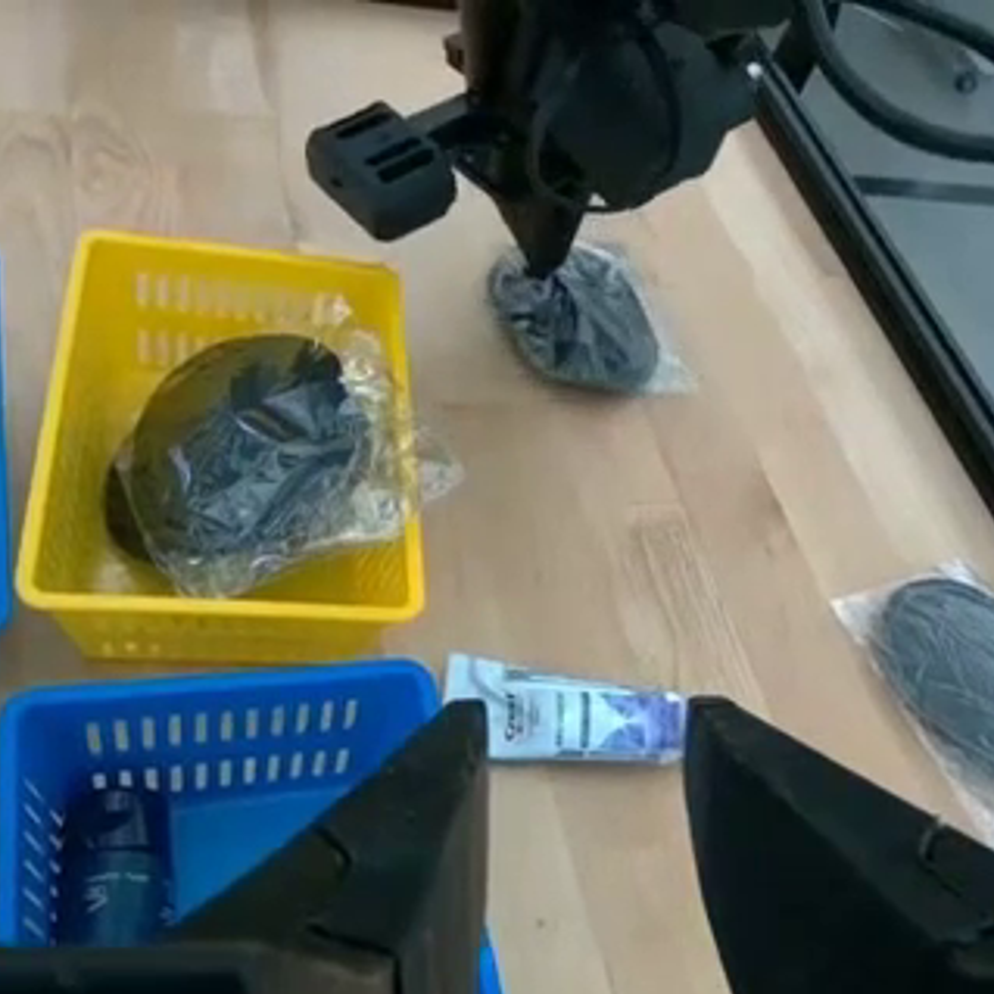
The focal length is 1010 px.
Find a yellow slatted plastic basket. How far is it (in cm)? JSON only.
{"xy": [163, 297], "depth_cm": 36.6}
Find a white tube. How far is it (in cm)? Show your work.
Location: (559, 718)
Opposite edges: (556, 757), (570, 680)
Size in the image = √((570 − 556)² + (757 − 680)²) = 78 px
Physical size ≈ 2.6 cm
Depth = focal length × physical size ÷ size in the image = 1010 × 2.6 ÷ 78 = 33.7 cm
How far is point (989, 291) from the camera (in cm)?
222.3
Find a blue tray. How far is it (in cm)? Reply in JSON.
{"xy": [247, 746], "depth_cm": 29.0}
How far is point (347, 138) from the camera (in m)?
0.353
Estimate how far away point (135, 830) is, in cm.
26.9
